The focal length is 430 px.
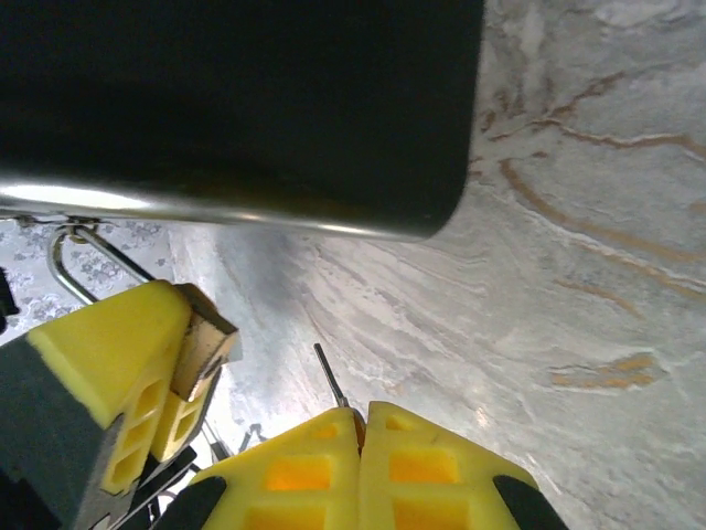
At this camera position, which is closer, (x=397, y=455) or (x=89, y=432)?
(x=397, y=455)

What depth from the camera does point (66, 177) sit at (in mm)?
69

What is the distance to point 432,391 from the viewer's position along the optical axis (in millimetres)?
134

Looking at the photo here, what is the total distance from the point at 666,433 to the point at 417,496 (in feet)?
0.166

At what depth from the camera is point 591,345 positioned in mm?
87

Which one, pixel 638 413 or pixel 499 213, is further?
pixel 499 213

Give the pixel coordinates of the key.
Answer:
(331, 378)

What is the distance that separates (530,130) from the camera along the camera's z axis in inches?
3.63

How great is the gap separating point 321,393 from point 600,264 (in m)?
0.158

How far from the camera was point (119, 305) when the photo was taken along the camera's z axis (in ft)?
0.406

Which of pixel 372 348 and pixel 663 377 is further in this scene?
pixel 372 348

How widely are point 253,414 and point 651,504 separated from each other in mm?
301

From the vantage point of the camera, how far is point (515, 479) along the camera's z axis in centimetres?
6.2

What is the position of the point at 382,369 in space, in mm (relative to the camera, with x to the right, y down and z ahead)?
(10, 38, 159)

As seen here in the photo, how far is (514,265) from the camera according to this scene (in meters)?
0.101

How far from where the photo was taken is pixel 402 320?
144 mm

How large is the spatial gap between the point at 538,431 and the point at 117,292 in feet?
2.182

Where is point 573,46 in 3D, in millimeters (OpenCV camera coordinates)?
(42, -42, 82)
